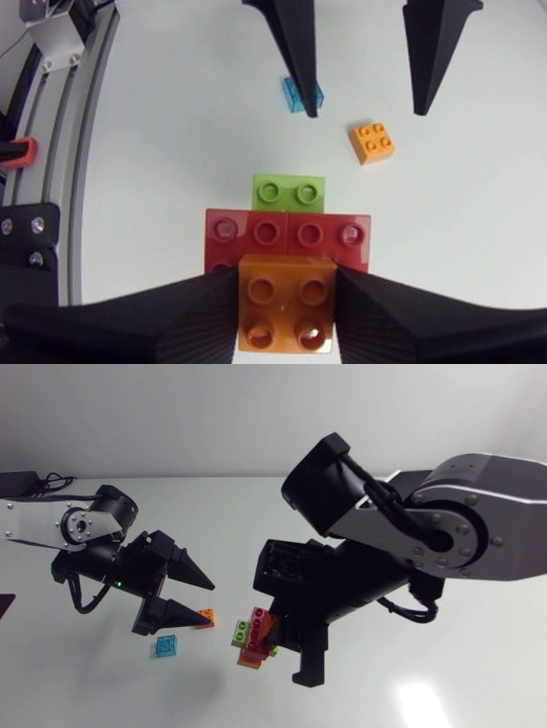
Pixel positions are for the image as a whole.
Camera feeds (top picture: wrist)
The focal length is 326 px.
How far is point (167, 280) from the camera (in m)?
0.249
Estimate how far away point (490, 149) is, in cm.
33.2
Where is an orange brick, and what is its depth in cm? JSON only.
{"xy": [288, 313], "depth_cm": 10.1}
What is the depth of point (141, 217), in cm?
26.5
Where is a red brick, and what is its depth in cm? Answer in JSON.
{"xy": [280, 238], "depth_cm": 12.2}
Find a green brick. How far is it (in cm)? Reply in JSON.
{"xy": [288, 191], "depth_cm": 14.4}
